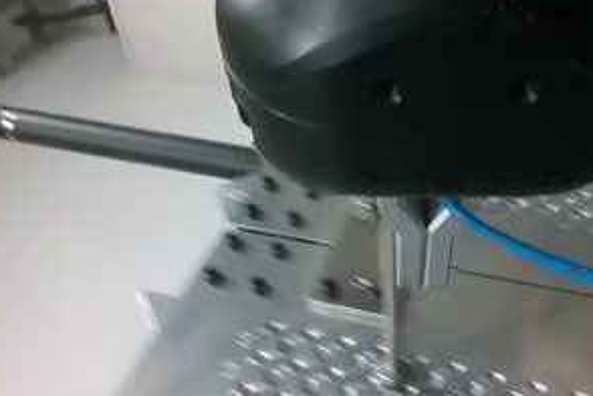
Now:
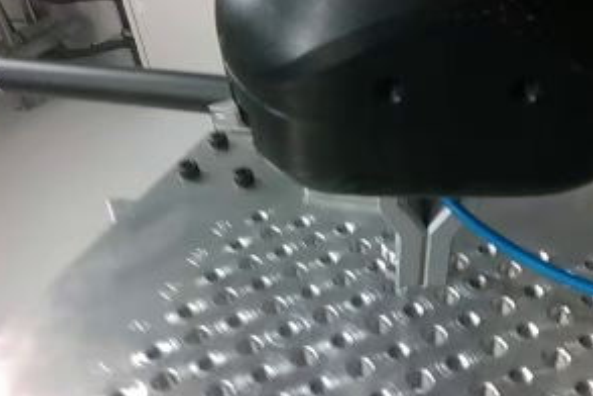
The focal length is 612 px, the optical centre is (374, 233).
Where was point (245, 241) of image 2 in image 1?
[265, 354]
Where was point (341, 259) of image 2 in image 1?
[345, 376]
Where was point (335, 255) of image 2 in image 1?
[340, 371]
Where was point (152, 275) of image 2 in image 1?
[193, 387]
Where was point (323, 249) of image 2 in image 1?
[330, 364]
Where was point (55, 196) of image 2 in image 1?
[36, 172]
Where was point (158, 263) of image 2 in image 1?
[197, 375]
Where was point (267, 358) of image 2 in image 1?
out of view
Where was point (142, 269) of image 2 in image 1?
[184, 382]
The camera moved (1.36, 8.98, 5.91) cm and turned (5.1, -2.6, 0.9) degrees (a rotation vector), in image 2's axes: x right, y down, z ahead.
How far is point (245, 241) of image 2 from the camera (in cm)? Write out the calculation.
In image 1: (265, 354)
Lens distortion: small
Corrected for the turn = (265, 354) rotated by (-5.1, 2.6, -0.9) degrees = (294, 412)
Shift in y = 412 − 241 = 171 px
Pixels from centre = 412 − 233 = 179 px
Depth = (focal length × move down − pixels from centre × move ahead) / shift = (612 × 8.98 − 179 × 5.91) / 171 = (5495.76 − 1057.89) / 171 = 4437.87 / 171 = 26.0 cm
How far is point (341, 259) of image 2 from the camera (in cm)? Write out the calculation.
In image 1: (345, 376)
Lens distortion: small
Corrected for the turn = (345, 376) rotated by (-5.1, 2.6, -0.9) degrees = (375, 435)
Shift in y = 435 − 259 = 176 px
Pixels from centre = 435 − 233 = 202 px
Depth = (focal length × move down − pixels from centre × move ahead) / shift = (612 × 8.98 − 202 × 5.91) / 176 = (5495.76 − 1193.82) / 176 = 4301.94 / 176 = 24.4 cm
